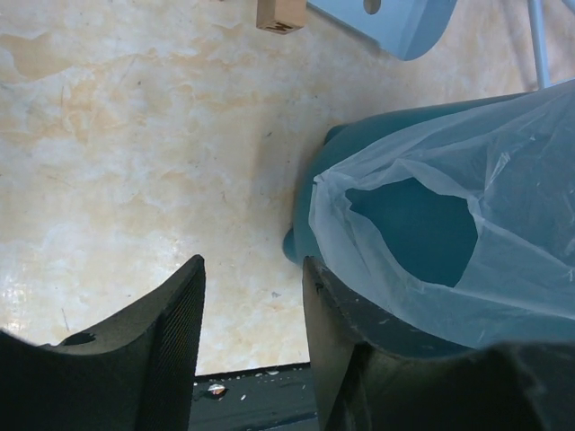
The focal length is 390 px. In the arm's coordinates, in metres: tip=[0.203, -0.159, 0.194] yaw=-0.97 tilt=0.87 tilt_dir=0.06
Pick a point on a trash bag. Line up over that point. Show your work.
Trash bag: pixel (526, 154)
Spot straight below the gripper: (131, 209)
Error right in the image ≈ 0.120 m
Error up in the image ≈ 0.043 m
Image right, in the arm's axes = (cos(yaw), sin(yaw)) = (cos(-0.97), sin(-0.97)) = (0.565, -0.825)
Image up, in the arm's axes = (-sin(yaw), cos(yaw)) = (0.825, 0.565)
Move = error right * image right + error up * image up = 0.120 * (0.565, -0.825) + 0.043 * (0.825, 0.565) = (0.103, -0.075) m
Goal = tip + move = (0.203, -0.159) + (0.103, -0.075) = (0.306, -0.234) m
Length of the move = sqrt(0.103^2 + (-0.075)^2) = 0.127 m
Lined up before moving (within 0.02 m)? 0.127 >= 0.02, so no
